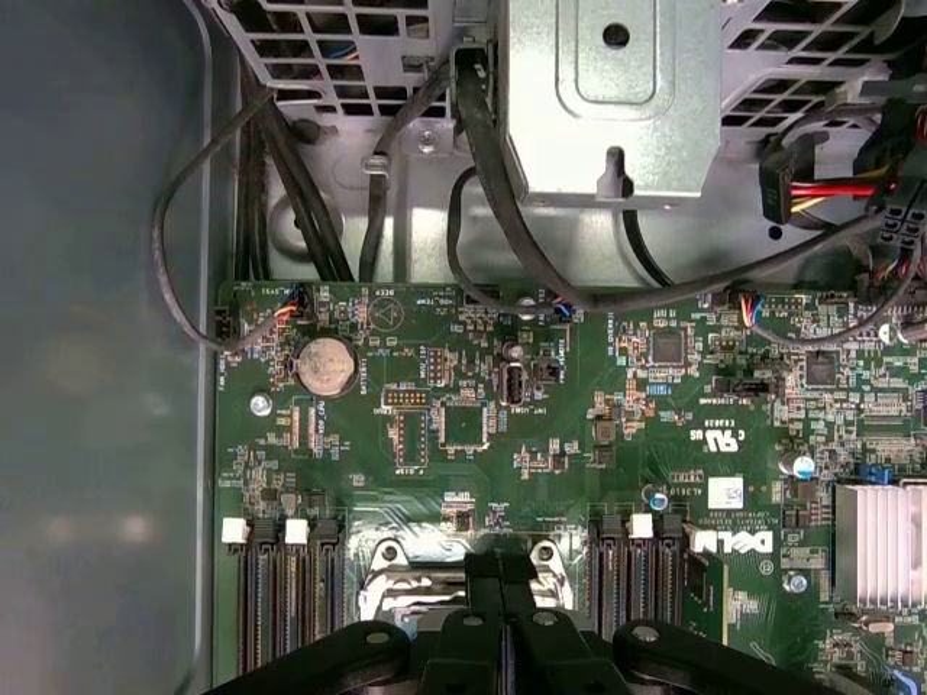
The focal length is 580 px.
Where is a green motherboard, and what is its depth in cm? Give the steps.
Location: (436, 423)
Opposite edges: (216, 481), (833, 490)
Size in pixels = sqrt((833 - 216)^2 + (490 - 481)^2) = 617 px
Physical size ≈ 22.5 cm
Distance from the camera = focal length * physical size / size in pixels = 580 * 22.5 / 617 = 21.2 cm
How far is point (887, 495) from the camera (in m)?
0.198
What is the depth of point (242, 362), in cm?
20.4
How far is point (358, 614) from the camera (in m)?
0.203
